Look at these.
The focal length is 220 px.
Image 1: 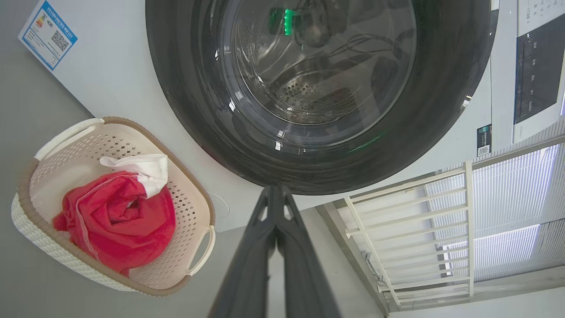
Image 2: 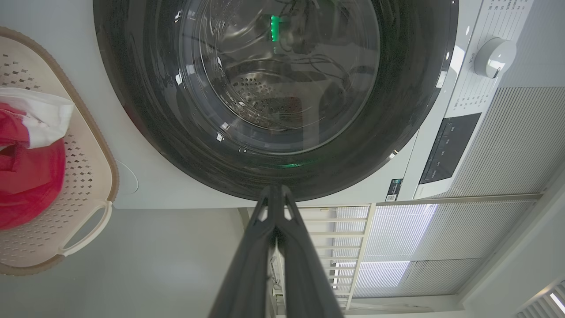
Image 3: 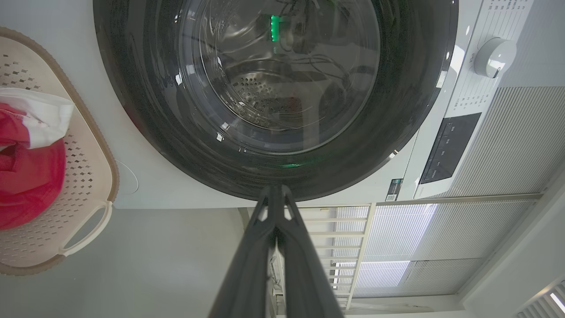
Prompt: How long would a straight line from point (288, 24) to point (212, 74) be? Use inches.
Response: It's about 5.9 inches.

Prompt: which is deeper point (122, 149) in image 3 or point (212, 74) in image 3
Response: Point (122, 149) in image 3 sits farther back.

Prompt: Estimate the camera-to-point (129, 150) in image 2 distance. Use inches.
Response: It's roughly 16.6 inches from the lens.

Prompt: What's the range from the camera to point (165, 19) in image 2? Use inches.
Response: It's roughly 11.8 inches from the lens.

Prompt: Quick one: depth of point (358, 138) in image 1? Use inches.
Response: About 16.6 inches from the camera.

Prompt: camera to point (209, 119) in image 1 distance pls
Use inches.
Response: It's roughly 16.5 inches from the lens.

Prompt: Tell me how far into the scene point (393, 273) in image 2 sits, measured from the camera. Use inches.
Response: Somewhere near 86.6 inches.

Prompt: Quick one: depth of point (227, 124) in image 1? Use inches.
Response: Depth: 16.9 inches.

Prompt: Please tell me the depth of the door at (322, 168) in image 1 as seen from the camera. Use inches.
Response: Close to 17.9 inches.

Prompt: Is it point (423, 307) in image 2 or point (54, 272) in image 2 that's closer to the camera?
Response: Point (54, 272) in image 2, I think.

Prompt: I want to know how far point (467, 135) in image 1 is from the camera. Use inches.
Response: Maybe 13.7 inches.

